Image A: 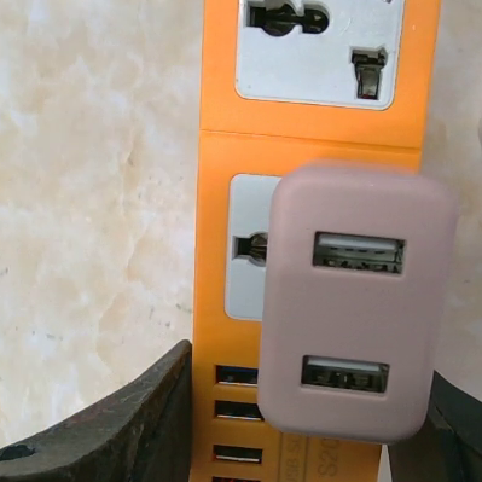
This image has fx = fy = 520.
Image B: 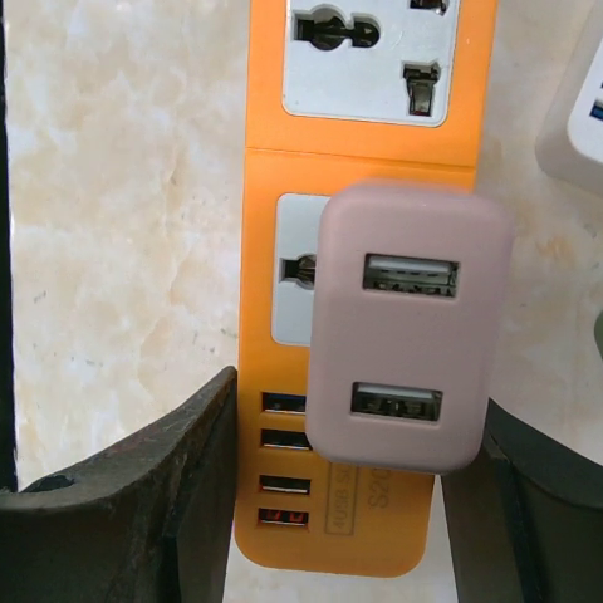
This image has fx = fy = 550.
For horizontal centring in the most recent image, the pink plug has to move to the left.
